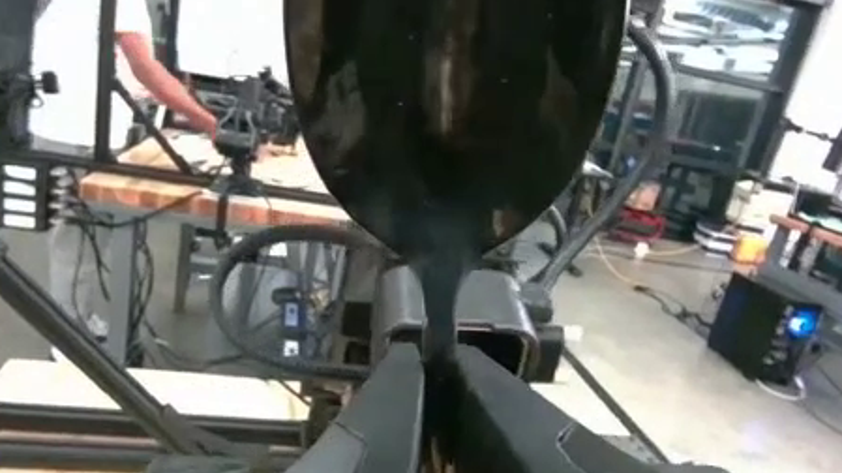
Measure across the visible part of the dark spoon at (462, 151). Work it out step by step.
Physical span ≈ 3.8 cm
Opposite edges: (310, 151), (584, 151)
Span in the image = 584 - 310 = 274 px
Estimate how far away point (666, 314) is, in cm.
412.2
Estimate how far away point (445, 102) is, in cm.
8.0
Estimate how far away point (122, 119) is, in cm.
163.6
